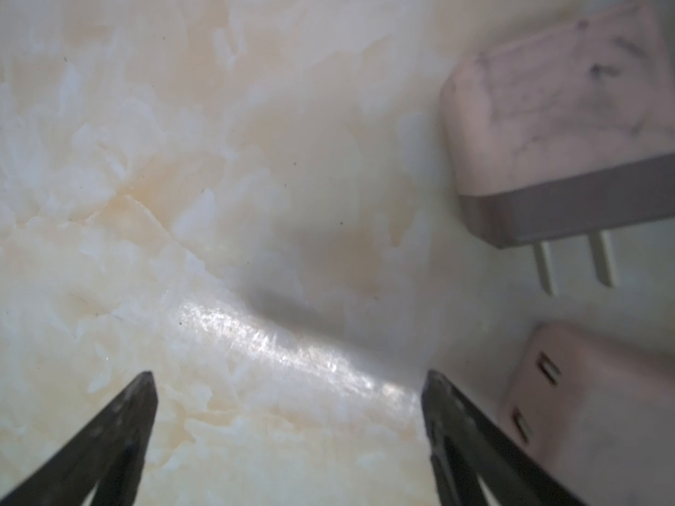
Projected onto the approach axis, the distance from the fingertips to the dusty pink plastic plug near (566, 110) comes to 10 millimetres.
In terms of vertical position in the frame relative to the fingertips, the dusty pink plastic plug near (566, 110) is further up.
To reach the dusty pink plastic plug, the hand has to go right.
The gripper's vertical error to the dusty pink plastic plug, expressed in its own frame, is 78 millimetres up.
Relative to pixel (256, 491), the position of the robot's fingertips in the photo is higher.
